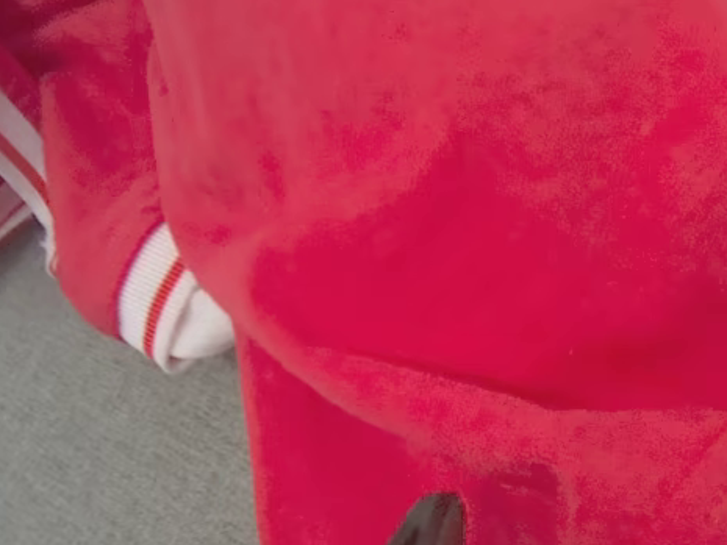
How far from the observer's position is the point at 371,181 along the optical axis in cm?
11.6

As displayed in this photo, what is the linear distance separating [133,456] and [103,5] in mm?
115

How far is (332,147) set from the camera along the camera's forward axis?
0.12 metres

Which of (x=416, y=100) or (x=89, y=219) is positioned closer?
(x=416, y=100)

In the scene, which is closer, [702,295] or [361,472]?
[702,295]

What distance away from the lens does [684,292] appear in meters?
0.11

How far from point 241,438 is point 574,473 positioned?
4.78 inches

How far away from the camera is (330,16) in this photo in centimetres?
12.6

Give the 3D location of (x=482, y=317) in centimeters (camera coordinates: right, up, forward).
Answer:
(1.7, -0.6, 11.5)

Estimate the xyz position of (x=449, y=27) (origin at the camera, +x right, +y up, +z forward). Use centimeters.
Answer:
(1.2, 3.4, 11.5)

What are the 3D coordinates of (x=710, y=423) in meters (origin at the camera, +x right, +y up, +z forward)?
(0.048, -0.021, 0.101)

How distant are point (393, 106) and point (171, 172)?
4.8 centimetres

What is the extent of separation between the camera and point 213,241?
0.445 feet

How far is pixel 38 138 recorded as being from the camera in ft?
0.77

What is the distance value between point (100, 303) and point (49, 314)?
0.07 metres

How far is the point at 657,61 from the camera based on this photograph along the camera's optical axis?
10.7 cm

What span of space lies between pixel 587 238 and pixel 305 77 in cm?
4.8

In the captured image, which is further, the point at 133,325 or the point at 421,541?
the point at 133,325

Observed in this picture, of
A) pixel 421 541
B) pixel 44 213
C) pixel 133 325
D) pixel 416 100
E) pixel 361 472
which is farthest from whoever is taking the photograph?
pixel 44 213

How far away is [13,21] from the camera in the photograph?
0.24m

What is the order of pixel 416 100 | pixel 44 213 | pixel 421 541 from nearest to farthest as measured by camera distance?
1. pixel 421 541
2. pixel 416 100
3. pixel 44 213

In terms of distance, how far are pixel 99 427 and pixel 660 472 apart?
0.18 metres

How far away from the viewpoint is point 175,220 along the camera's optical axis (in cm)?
14.4
